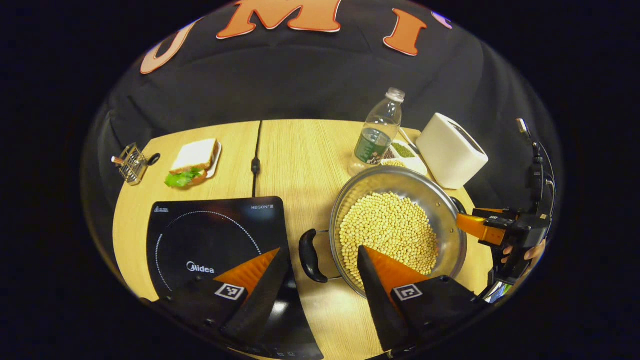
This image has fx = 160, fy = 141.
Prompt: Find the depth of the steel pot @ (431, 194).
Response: Around 9.8 inches.

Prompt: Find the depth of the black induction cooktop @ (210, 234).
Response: Around 6.8 inches.

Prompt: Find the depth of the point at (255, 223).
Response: Around 7.8 inches.

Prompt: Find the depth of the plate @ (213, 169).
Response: Around 11.4 inches.

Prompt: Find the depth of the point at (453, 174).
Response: Around 11.8 inches.

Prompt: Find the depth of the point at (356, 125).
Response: Around 18.9 inches.

